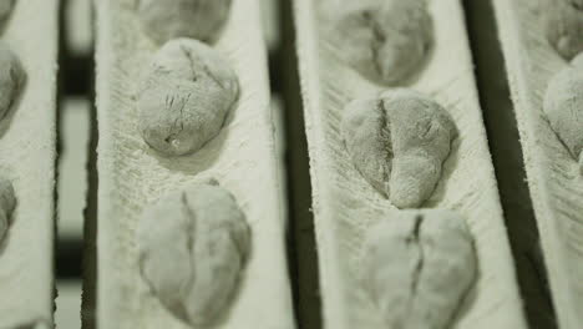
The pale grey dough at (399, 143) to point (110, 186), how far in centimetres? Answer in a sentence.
A string stretched from the pale grey dough at (399, 143) to point (110, 186) would measure 23.3 centimetres.
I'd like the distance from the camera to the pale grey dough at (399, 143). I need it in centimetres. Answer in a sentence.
The pale grey dough at (399, 143) lies at roughly 92.1 centimetres from the camera.
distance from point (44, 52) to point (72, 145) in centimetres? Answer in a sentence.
From point (44, 52) to point (72, 145) it is 9.4 centimetres.
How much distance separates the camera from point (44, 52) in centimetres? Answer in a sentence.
The estimated depth of point (44, 52) from the camera is 97.3 centimetres.
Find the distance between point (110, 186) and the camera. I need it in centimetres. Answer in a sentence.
Point (110, 186) is at a depth of 89.4 centimetres.
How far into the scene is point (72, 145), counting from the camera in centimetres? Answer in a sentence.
The estimated depth of point (72, 145) from the camera is 102.5 centimetres.
